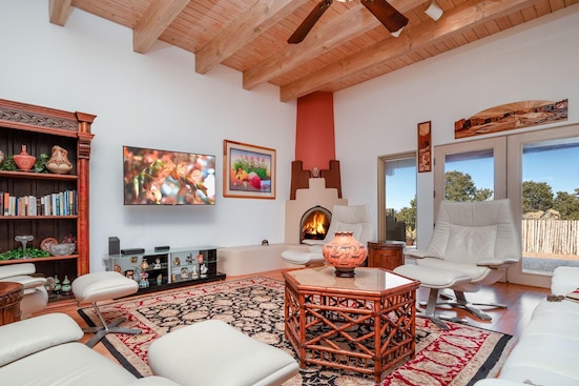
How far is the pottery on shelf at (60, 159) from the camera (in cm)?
303.8
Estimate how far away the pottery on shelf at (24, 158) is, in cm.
287.7
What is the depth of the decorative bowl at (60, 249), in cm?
303.4
